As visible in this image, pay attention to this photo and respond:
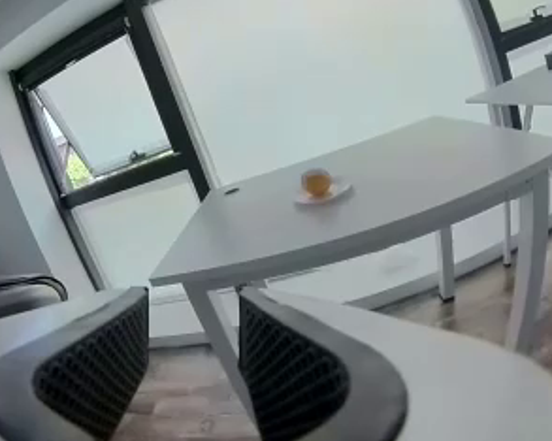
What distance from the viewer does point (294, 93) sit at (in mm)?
1236

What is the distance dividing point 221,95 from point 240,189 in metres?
0.564

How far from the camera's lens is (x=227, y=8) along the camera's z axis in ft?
3.452

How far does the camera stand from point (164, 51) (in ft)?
3.562

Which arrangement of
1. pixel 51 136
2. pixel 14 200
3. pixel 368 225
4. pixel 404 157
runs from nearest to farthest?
pixel 368 225 → pixel 404 157 → pixel 14 200 → pixel 51 136

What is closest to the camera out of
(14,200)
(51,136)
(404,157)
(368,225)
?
(368,225)

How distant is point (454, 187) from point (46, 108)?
1.874 metres

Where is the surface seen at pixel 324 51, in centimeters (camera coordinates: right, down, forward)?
(25.7, -73.6, 116.4)

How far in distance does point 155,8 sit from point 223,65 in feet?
1.495

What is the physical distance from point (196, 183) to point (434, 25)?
137.3cm

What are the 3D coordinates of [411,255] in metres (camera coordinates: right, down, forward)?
(0.651, 0.182, 1.420)

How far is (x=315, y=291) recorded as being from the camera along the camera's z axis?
1.430m

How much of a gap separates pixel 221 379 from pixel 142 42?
4.978 ft

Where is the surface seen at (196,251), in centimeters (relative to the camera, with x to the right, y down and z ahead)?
(-16.4, 7.0, 60.1)

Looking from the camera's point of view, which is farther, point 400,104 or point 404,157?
point 400,104

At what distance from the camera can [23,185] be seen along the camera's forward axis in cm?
108.1

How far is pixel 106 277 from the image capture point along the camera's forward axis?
1.605 meters

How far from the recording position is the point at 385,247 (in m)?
0.509

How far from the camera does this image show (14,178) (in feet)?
3.350

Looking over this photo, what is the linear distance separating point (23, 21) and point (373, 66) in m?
1.635

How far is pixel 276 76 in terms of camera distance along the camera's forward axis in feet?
3.931

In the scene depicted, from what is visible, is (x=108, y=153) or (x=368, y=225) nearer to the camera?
(x=368, y=225)
